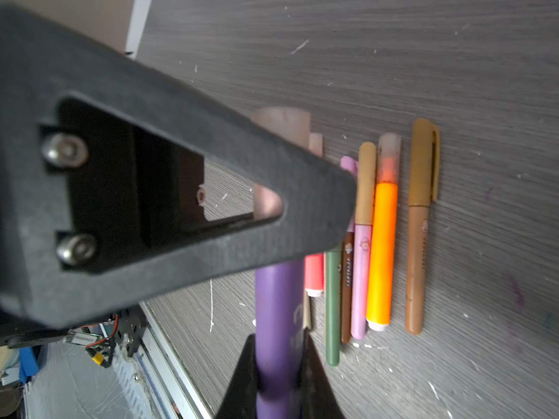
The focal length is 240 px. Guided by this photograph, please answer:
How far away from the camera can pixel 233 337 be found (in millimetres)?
253

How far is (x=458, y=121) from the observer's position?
0.16 metres

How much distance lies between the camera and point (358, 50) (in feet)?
0.69

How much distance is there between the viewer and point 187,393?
28.3 centimetres

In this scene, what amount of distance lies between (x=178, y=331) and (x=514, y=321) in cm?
33.3

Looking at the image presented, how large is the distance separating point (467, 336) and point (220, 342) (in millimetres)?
227

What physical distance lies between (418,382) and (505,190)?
0.13 m

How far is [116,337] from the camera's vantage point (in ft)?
1.23

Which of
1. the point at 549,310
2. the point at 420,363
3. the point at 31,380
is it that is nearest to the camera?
the point at 549,310

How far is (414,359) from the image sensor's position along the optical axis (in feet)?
0.52

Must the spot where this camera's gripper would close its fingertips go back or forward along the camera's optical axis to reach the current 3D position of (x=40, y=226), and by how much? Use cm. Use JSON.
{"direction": "back", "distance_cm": 4.1}

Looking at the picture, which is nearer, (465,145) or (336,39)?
(465,145)

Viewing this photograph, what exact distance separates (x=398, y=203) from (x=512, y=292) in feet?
0.26

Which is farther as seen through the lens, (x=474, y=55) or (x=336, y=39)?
(x=336, y=39)

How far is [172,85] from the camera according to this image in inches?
1.93

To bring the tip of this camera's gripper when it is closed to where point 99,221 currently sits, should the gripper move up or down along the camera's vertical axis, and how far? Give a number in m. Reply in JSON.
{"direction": "up", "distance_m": 0.048}

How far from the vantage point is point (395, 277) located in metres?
0.17

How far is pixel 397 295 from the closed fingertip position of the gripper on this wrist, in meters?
0.12

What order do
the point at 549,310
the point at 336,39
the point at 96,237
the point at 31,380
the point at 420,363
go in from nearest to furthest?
the point at 96,237, the point at 549,310, the point at 420,363, the point at 336,39, the point at 31,380

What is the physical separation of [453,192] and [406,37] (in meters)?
0.12

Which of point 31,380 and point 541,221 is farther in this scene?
point 31,380

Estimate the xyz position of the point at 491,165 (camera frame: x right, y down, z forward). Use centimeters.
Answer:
(13.4, -2.6, 14.9)

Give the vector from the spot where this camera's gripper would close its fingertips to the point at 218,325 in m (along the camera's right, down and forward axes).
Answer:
(-0.069, 0.074, 0.175)

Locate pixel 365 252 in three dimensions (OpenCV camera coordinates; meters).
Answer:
(0.064, 0.031, 0.176)

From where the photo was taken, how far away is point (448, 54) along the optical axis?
0.17 m

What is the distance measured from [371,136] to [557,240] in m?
0.12

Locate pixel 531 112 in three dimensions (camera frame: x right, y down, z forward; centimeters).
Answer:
(15.1, -5.4, 14.1)
